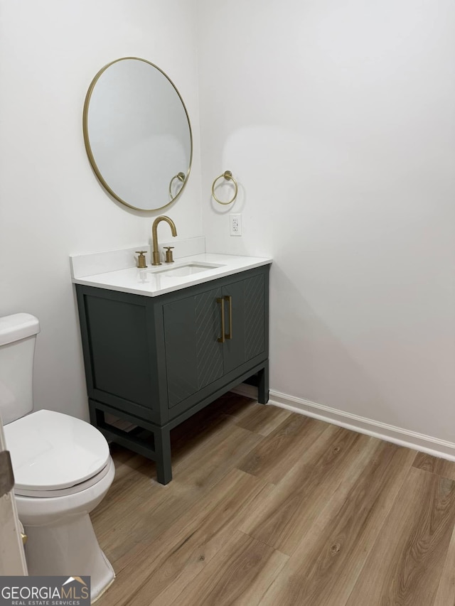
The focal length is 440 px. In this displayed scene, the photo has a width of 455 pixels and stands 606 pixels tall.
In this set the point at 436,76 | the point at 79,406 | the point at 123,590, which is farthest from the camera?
the point at 79,406

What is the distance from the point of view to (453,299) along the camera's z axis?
185 cm

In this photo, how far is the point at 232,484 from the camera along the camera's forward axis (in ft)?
6.02

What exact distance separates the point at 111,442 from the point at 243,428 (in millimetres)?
655

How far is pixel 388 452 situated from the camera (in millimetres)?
2021

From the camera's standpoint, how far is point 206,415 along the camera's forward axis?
2393 millimetres

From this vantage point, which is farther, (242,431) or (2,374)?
(242,431)

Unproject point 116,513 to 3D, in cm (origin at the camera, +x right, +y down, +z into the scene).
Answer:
(-42, 81, 168)

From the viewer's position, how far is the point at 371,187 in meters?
1.96

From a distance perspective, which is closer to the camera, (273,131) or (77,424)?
(77,424)

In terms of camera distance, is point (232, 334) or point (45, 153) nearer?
point (45, 153)

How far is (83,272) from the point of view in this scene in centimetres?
193

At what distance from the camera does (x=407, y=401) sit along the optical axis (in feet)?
6.75

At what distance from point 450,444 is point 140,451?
1.37 metres

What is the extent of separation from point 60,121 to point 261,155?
967mm

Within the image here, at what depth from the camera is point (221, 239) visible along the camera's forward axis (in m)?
2.51

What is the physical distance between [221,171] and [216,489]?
161cm

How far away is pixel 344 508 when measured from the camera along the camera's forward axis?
66.3 inches

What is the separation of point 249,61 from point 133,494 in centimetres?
208

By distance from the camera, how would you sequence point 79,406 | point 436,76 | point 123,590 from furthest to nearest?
1. point 79,406
2. point 436,76
3. point 123,590

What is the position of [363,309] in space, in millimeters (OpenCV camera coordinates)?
(647, 30, 2092)

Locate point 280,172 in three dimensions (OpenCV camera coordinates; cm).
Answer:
(27, -66, 221)

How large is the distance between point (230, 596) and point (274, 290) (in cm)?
143
